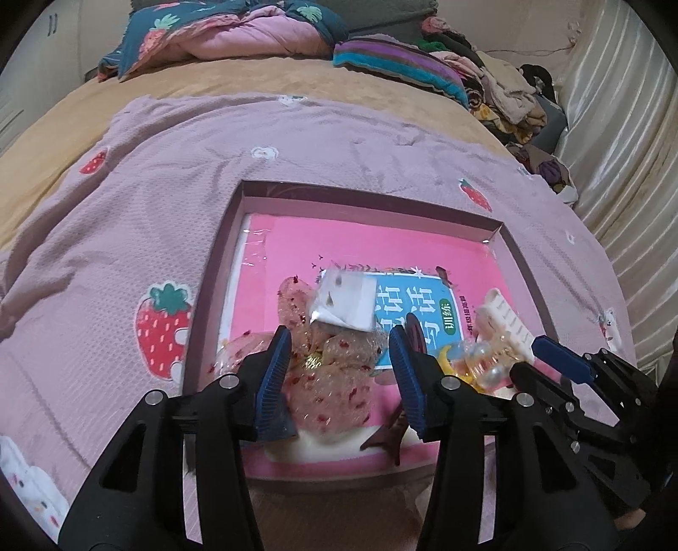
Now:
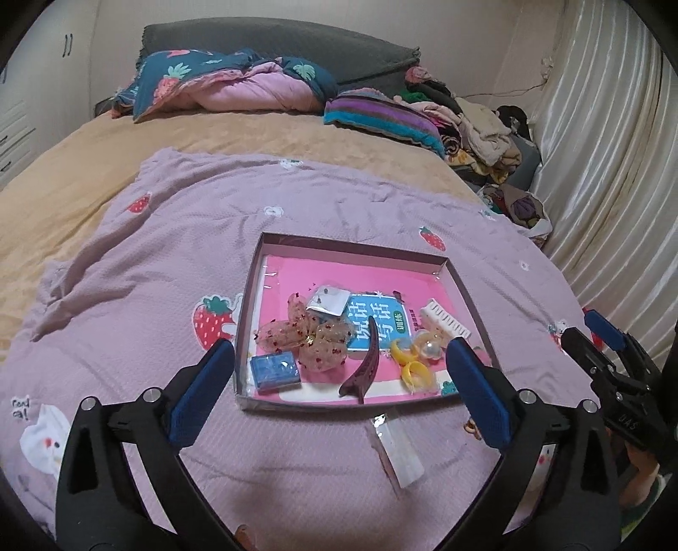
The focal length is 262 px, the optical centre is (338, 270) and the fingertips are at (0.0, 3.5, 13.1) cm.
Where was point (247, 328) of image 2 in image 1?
[209, 339]
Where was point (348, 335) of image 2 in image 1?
[376, 354]
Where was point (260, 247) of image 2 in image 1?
[238, 202]
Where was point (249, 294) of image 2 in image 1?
[214, 279]
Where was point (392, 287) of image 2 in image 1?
[433, 261]
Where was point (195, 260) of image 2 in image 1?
[148, 227]
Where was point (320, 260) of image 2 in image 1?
[329, 219]
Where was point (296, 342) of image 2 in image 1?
[289, 370]
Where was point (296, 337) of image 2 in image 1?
[289, 360]
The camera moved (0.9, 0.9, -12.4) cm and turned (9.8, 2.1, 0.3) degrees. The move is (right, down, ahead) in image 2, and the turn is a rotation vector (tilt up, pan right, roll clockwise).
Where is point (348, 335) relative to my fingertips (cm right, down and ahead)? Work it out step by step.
Same point in image 1: (376, 354)
Lens distortion: small
Corrected for the turn = (376, 354) rotated by (-9.8, -2.1, -0.3) degrees = (369, 406)
Shift in y = 406 - 335 = 71 px
Pixels from centre = 406 - 270 = 136 px
Depth = (focal length * move down - pixels from centre * move ahead) / shift = (262 * 0.9 - 136 * (-12.4)) / 71 = (235.8 - (-1686.4)) / 71 = 1922.2 / 71 = 27.1 cm
Right of the camera ≈ 1.0 cm
Down from the camera ≈ 7.0 cm
Offset = (right, down, depth) - fingertips = (1.0, 7.0, 27.1) - (0.0, 3.5, 13.1) = (1.0, 3.5, 14.0) cm
Between the fingers? no
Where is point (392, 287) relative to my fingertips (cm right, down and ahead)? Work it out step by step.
Same point in image 1: (433, 261)
Lens distortion: too large to triangulate
Estimated depth ≈ 38.0 cm
Right of the camera ≈ 7.9 cm
Down from the camera ≈ 2.6 cm
Offset = (right, down, depth) - fingertips = (7.9, 2.6, 38.0) - (0.0, 3.5, 13.1) = (7.9, -0.9, 24.9) cm
Between the fingers? no
